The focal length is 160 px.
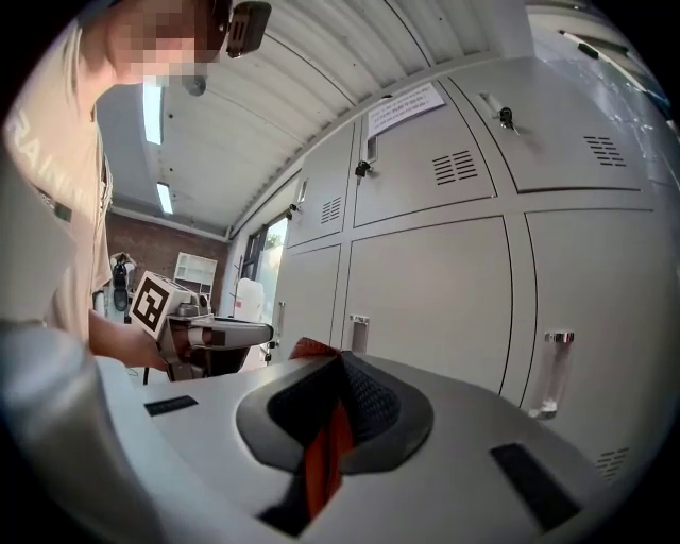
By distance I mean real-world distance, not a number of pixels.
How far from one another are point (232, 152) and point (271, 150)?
1.894ft

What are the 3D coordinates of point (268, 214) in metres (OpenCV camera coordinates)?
(-1.319, -1.046, 2.655)

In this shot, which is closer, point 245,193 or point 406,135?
point 406,135

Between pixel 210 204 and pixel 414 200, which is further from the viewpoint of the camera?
pixel 210 204

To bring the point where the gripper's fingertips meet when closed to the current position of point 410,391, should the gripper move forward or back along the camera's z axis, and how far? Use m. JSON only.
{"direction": "back", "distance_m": 0.049}

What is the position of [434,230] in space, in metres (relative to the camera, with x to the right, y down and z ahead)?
(0.140, -0.063, 0.219)

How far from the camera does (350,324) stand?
11.44 inches

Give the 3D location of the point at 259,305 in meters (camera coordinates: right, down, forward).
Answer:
(-0.809, 0.334, 1.473)

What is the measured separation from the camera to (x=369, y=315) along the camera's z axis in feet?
0.877

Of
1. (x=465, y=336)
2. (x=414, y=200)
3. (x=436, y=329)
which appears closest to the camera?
(x=465, y=336)

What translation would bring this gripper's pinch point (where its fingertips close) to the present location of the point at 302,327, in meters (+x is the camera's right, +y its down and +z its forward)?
(-0.091, 0.088, 0.279)

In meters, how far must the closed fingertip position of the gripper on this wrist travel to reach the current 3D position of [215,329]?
0.154

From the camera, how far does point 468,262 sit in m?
0.179

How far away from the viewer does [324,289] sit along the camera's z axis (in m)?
0.357

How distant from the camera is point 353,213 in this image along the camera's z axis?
0.344 metres

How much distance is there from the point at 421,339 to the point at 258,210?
3.159 meters

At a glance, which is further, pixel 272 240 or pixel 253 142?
pixel 272 240

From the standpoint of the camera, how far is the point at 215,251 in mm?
3684

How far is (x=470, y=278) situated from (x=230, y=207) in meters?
4.087

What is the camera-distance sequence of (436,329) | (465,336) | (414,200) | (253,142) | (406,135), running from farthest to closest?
(253,142) > (406,135) > (414,200) > (436,329) > (465,336)

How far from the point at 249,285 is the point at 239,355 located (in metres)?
1.461

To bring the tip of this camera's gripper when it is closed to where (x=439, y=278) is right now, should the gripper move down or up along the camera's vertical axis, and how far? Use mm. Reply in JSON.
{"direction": "up", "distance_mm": 43}

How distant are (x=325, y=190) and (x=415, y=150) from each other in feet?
0.881

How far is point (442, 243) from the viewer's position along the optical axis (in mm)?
207

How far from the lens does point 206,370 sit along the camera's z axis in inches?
6.37

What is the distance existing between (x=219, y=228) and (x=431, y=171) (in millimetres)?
5106

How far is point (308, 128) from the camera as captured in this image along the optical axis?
134.5 cm
